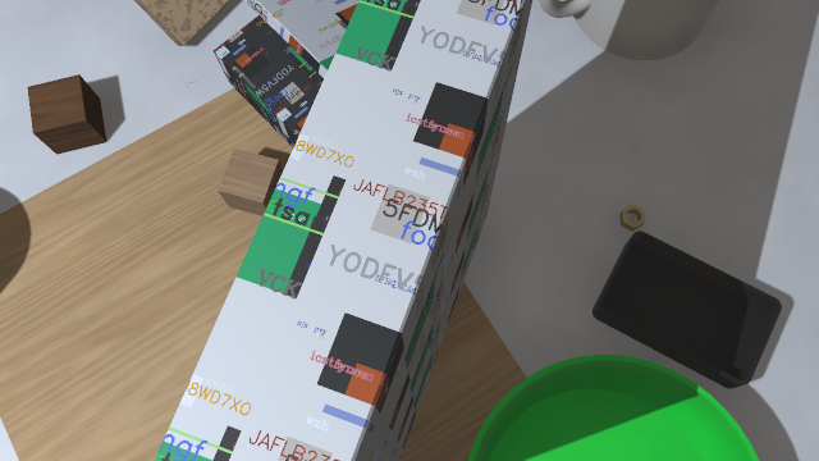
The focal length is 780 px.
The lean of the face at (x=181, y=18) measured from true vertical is 47 degrees.
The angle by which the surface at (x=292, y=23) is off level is 22 degrees.
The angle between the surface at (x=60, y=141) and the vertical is 0 degrees.
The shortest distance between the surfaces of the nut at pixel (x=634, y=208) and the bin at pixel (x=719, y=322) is 6 mm.
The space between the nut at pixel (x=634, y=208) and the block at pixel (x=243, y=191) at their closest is 202 mm.
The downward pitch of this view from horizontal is 72 degrees.
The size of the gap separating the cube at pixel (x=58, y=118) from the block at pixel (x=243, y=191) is 89 mm.
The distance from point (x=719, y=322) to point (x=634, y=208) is 80 mm.
